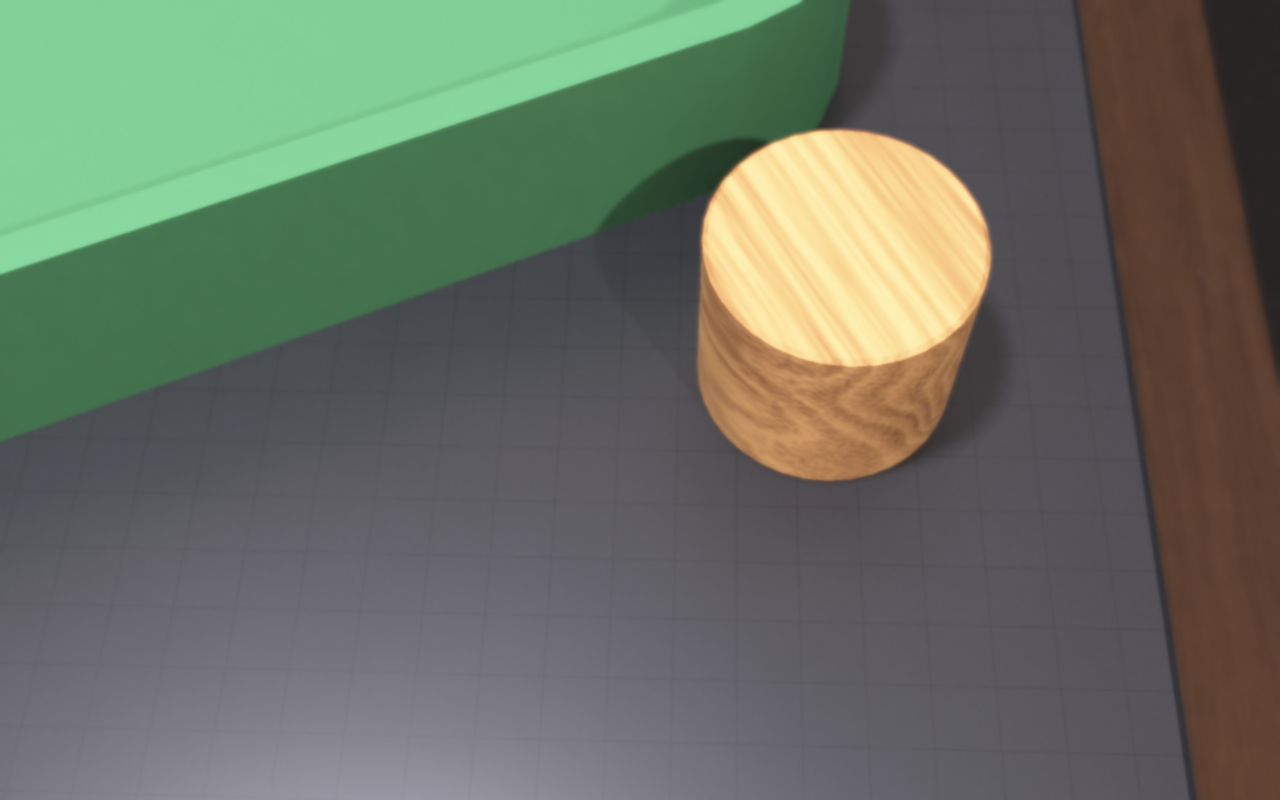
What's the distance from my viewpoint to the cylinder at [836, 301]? 0.236 meters.
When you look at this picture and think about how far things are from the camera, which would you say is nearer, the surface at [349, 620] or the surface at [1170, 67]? The surface at [349, 620].
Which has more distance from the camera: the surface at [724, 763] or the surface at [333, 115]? The surface at [333, 115].
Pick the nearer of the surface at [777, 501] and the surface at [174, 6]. The surface at [777, 501].
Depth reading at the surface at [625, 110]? 0.266 meters.
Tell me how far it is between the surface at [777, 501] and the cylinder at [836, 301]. 0.044 meters.
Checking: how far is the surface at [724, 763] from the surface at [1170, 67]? 1.081 meters.
